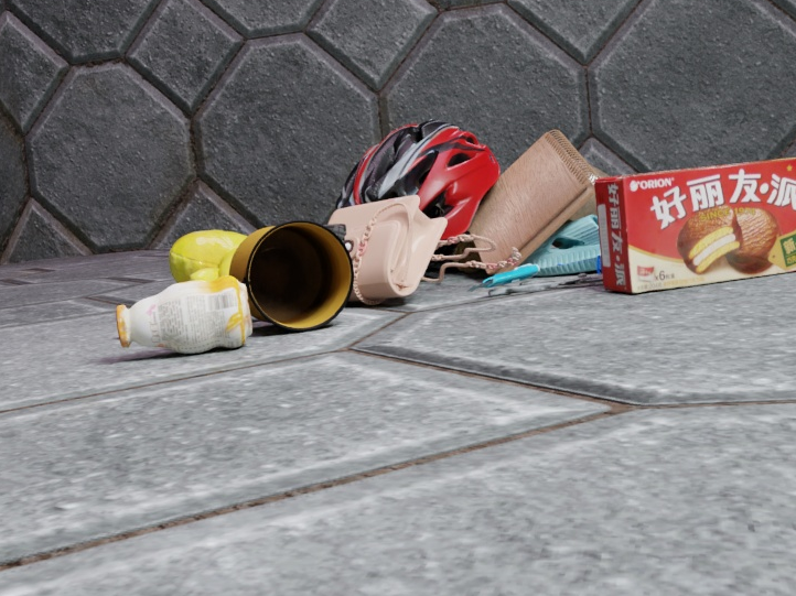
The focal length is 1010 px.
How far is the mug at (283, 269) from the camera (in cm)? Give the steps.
Opposite edges: (228, 272), (353, 272)
True size ≈ 11.8 cm
Size in the image = 353 - 228 = 125 px
Depth = focal length · true size / size in the image = 1010 · 11.8 / 125 = 95.3 cm
